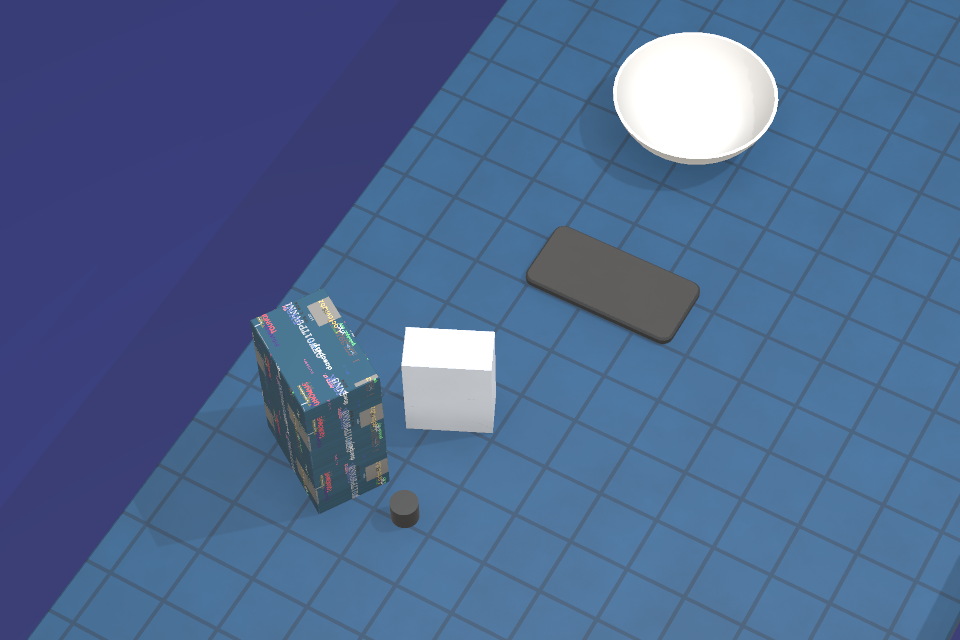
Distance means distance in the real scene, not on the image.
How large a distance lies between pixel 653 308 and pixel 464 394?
205mm

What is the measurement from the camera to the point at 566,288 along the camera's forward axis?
2010mm

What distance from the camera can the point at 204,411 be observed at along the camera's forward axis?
195.4cm

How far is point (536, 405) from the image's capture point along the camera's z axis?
6.406 ft

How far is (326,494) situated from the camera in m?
1.877

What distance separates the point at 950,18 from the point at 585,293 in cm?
47.3

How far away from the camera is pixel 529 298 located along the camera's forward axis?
2.014 meters

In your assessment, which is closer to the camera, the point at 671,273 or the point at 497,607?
the point at 497,607

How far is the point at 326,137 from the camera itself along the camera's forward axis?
291.7cm

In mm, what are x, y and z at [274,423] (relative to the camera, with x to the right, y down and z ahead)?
(-168, 85, 1910)

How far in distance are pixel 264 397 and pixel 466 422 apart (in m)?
0.168

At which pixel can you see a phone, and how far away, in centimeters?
[613, 284], 201.1 centimeters

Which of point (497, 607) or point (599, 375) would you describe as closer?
point (497, 607)

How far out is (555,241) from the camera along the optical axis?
80.24 inches

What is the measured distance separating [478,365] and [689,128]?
1.245 feet

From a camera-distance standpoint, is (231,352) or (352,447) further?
(231,352)

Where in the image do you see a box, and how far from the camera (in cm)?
[449, 379], 187.4 cm

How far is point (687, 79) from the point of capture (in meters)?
2.137

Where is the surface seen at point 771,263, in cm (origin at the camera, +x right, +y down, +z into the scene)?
(25.4, -4.9, 203.1)
